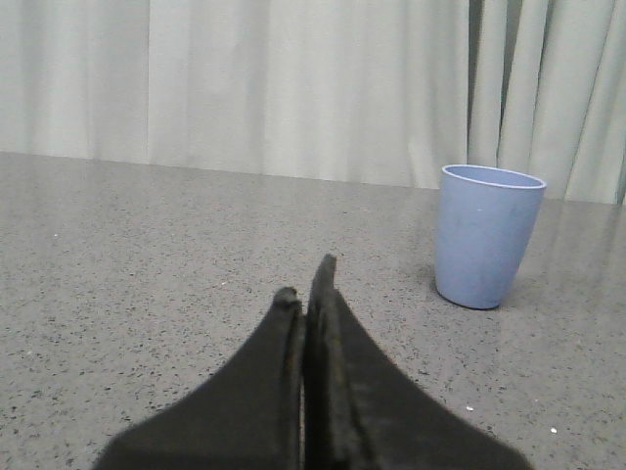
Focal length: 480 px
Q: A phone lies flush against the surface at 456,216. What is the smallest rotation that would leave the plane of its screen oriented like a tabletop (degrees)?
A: 84 degrees
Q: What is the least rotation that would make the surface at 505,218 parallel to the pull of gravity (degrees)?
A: 5 degrees
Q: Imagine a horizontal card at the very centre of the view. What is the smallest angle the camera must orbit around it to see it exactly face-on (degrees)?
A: 71 degrees
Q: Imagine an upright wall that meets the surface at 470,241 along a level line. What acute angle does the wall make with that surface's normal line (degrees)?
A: 84 degrees
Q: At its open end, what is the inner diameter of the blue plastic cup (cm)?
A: 7.5 centimeters
